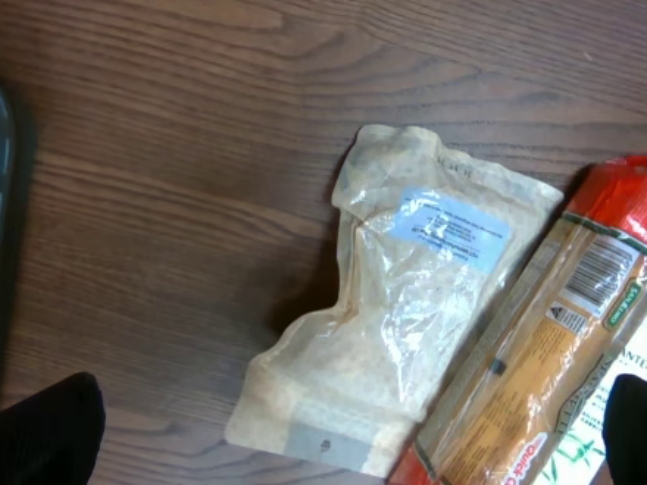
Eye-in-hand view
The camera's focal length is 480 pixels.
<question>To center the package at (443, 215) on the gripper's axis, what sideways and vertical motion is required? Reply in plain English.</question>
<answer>The gripper should go 5.8cm right and 4.2cm down.</answer>
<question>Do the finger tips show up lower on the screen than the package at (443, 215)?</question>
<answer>Yes.</answer>
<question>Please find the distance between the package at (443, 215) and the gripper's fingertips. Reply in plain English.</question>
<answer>About 20.2cm from the package at (443, 215).</answer>
